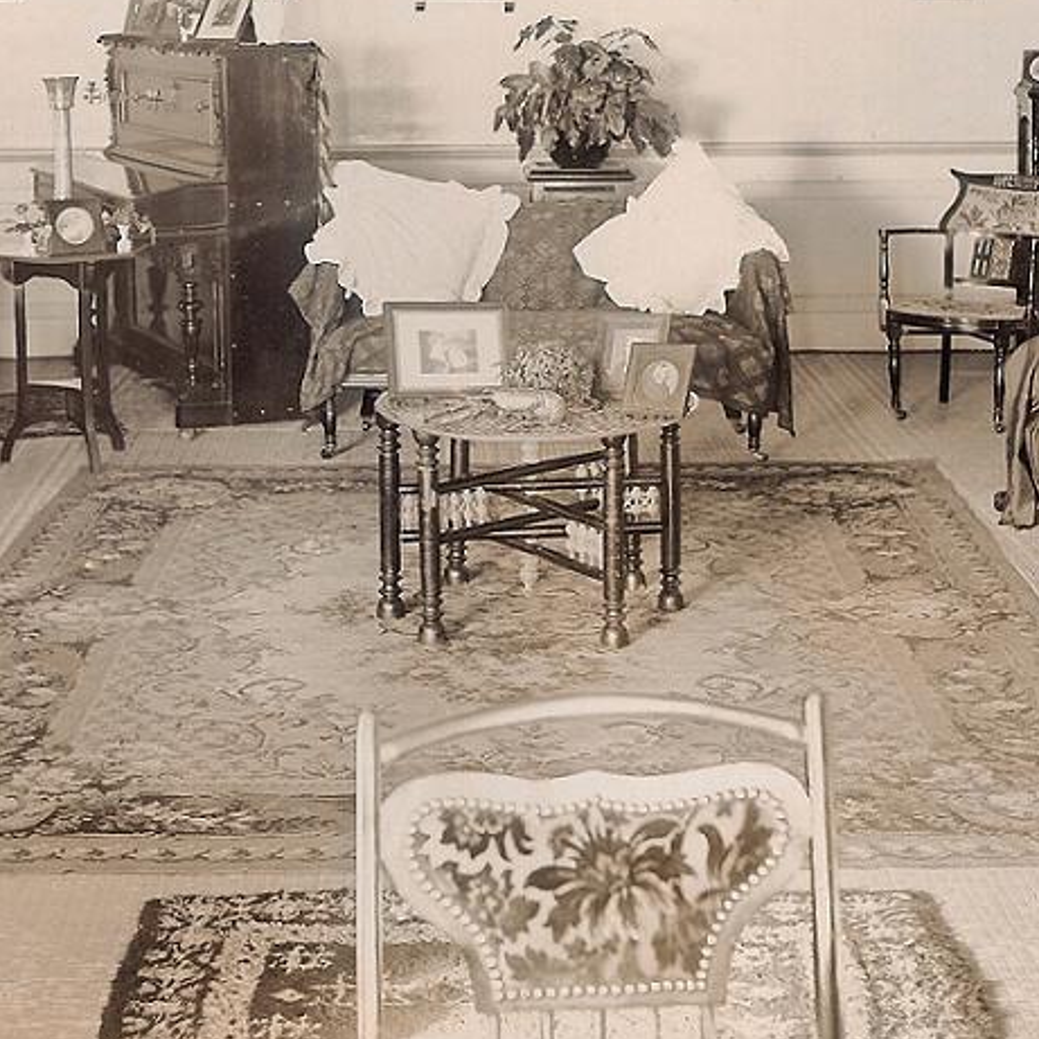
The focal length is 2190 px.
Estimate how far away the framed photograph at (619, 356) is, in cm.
607.4
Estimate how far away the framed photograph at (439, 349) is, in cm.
592.2
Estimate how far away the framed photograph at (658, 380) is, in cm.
582.4
